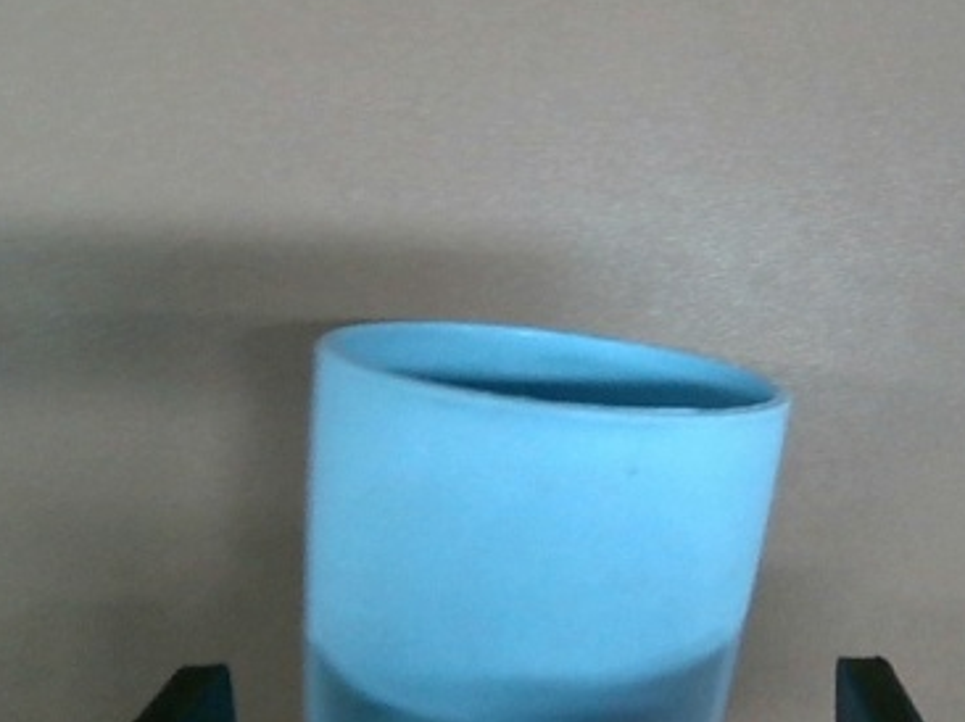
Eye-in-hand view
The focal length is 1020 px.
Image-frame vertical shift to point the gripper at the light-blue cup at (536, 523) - Up
